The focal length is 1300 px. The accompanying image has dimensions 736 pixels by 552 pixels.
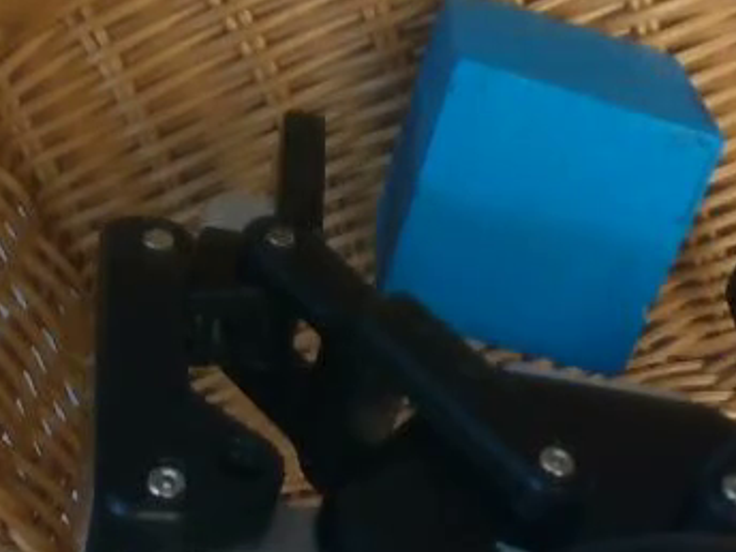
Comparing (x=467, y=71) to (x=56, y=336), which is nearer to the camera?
(x=467, y=71)

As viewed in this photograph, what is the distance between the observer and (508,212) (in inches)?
9.04

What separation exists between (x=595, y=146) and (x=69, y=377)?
135mm

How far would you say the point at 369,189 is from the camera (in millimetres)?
287

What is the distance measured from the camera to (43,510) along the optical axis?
279 millimetres

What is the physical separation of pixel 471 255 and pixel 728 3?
0.08 meters

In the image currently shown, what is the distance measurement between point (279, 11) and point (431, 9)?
3.1cm

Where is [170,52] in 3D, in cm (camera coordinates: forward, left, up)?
(27.6, 4.1, 4.6)

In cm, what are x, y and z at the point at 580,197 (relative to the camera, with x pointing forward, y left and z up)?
(22.8, -3.7, 1.4)

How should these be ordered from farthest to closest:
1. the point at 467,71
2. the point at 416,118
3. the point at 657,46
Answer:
the point at 657,46
the point at 416,118
the point at 467,71

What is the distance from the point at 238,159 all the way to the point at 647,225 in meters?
0.10

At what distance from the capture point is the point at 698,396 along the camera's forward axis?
0.30 m

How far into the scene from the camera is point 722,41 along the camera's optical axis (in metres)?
0.27

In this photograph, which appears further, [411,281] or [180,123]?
[180,123]

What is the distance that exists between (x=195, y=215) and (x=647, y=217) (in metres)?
0.11

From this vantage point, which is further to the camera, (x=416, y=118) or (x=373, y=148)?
(x=373, y=148)

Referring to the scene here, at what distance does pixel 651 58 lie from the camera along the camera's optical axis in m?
0.26

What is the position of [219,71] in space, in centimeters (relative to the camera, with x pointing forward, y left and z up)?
(27.8, 3.1, 4.3)

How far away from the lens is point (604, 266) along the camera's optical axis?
0.763 feet

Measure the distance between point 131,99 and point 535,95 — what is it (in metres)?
0.10

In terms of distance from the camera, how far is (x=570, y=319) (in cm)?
23.7

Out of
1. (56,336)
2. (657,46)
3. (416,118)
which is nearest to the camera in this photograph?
(416,118)

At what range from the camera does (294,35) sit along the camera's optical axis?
274 mm
